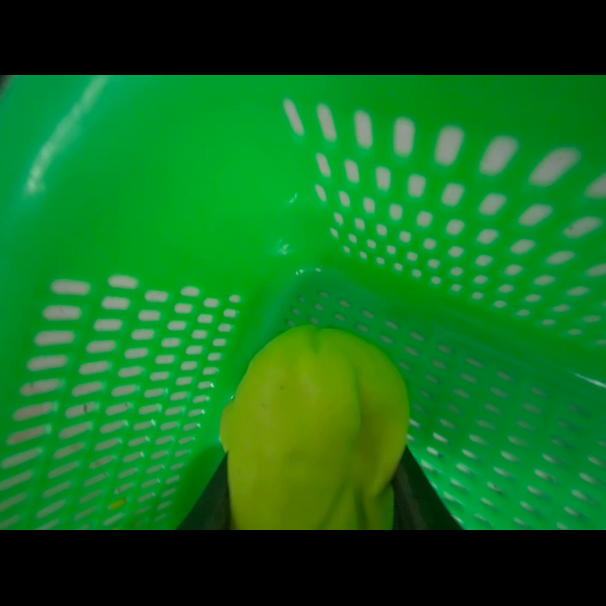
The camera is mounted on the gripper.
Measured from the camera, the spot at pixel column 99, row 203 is 6.3 centimeters away.
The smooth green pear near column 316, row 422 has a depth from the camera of 6.6 centimeters.
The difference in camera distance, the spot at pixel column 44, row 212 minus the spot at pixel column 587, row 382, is -2.9 centimeters.
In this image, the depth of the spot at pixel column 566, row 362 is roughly 8.9 centimeters.
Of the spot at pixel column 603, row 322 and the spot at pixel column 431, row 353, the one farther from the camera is the spot at pixel column 431, row 353.
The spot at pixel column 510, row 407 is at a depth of 9.7 centimeters.
